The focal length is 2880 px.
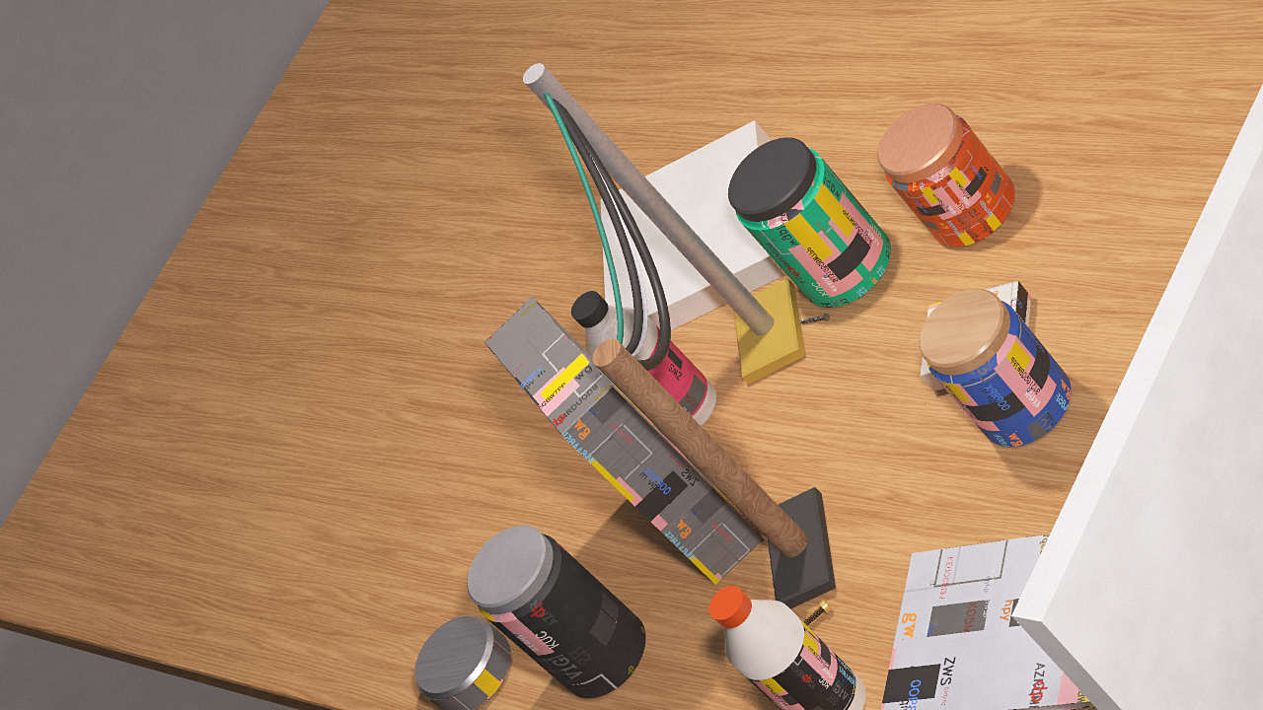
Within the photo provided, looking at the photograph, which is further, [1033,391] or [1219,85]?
[1219,85]

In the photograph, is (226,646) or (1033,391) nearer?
(1033,391)

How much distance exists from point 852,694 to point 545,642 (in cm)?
27.2

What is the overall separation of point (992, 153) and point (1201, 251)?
0.919 m

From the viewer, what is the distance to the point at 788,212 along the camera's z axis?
8.046ft

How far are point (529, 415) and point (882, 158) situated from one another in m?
0.453

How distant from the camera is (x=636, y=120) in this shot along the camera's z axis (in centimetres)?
287.3

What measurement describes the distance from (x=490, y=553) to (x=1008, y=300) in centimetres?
47.7

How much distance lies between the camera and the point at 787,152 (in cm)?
247.5

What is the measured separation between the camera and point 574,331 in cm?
273.3

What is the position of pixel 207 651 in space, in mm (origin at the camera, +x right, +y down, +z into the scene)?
(-407, 284, 2766)

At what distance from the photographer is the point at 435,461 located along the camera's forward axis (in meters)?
2.737

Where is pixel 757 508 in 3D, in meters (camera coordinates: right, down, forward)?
(0.101, 0.124, 2.325)

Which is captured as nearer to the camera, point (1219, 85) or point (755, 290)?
point (1219, 85)

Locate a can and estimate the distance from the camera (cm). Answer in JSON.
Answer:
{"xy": [463, 664], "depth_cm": 249.3}

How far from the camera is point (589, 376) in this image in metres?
2.304

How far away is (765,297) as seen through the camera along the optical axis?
101.62 inches

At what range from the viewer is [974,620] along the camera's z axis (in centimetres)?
222.6
